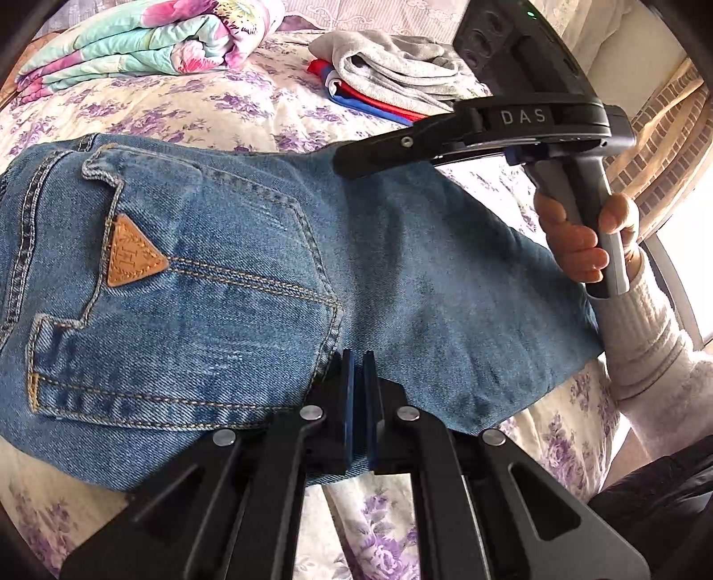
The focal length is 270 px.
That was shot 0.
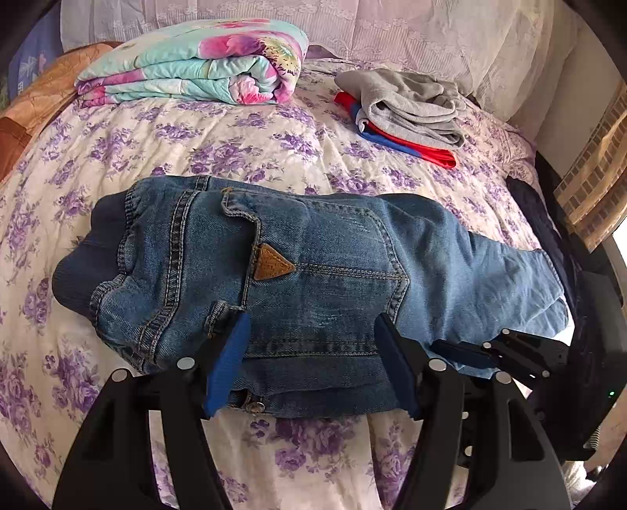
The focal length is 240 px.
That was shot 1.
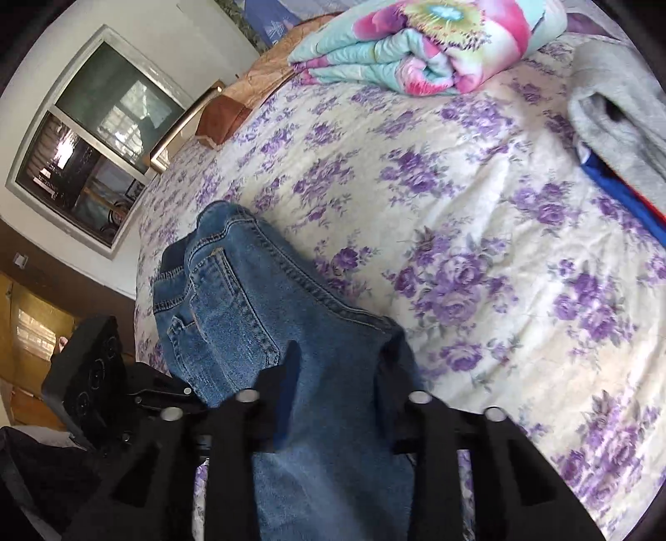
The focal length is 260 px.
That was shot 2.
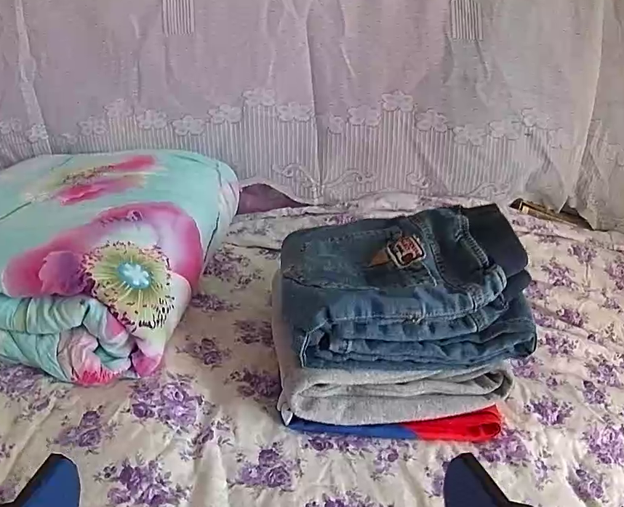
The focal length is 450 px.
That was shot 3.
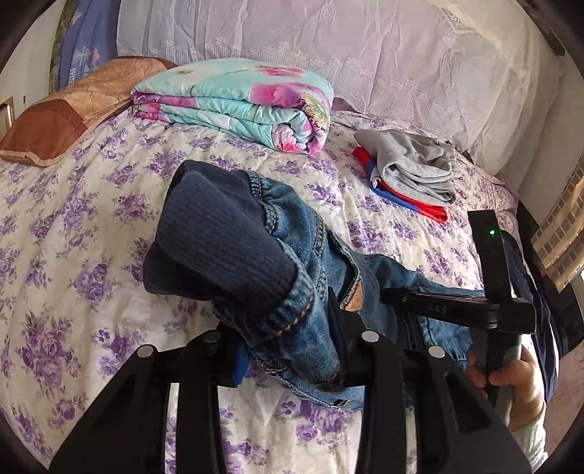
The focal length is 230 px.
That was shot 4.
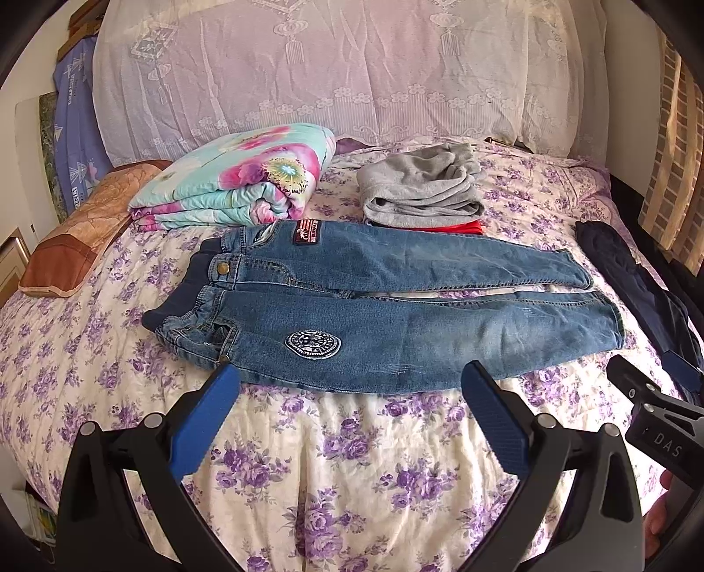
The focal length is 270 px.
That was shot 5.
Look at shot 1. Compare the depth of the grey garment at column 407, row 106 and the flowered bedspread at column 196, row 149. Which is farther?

grey garment

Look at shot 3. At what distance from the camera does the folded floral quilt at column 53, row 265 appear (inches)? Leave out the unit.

14.0

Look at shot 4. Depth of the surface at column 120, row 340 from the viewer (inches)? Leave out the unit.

4.8

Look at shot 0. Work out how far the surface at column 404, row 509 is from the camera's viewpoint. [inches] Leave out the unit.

3.7

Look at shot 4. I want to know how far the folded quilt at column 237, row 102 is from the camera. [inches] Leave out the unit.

14.0

